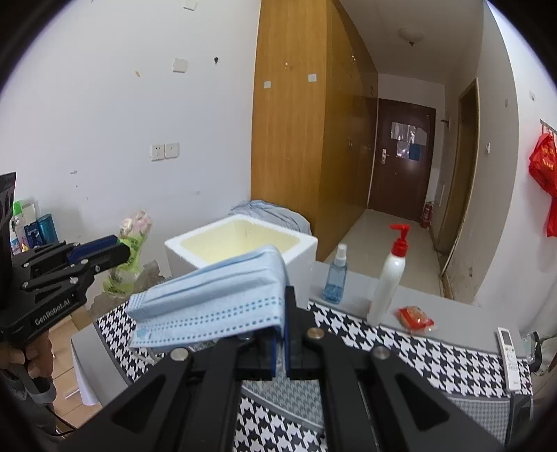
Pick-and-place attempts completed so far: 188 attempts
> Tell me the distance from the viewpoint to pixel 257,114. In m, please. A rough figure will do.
Around 1.4m.
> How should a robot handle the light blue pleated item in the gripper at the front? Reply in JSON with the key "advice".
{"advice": "Keep a gentle but steady grip, since it is thin and flexible, and move it slowly so it doesn't snag or tear."}
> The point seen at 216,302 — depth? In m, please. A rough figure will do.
Around 0.1m.
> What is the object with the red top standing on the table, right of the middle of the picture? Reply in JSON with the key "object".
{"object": "white pump bottle"}
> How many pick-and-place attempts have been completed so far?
So far, 188 attempts have been completed.
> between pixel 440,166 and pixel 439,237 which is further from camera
Pixel 440,166.
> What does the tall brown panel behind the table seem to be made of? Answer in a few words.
Wood or wood veneer
